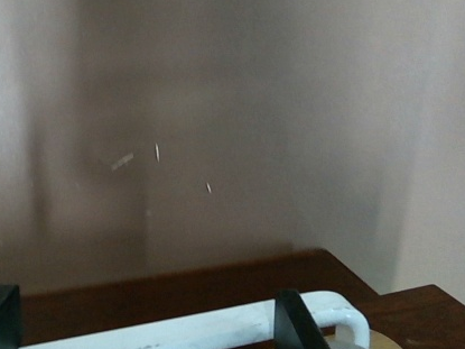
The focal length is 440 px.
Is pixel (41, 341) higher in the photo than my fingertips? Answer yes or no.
No.
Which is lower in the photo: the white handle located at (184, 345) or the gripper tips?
The white handle located at (184, 345).
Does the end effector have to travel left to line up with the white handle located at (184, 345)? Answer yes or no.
No.
